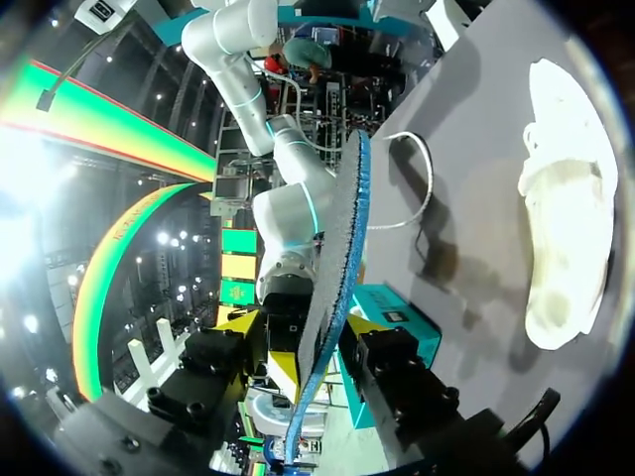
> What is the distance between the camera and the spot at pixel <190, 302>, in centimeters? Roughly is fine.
about 612cm
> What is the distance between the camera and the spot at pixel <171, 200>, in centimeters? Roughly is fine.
about 454cm
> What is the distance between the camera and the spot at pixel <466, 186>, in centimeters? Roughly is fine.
about 30cm
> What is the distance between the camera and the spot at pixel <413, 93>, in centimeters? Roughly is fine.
about 44cm
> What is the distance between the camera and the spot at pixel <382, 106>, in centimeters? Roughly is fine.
about 226cm
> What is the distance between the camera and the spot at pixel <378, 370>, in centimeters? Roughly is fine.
about 6cm
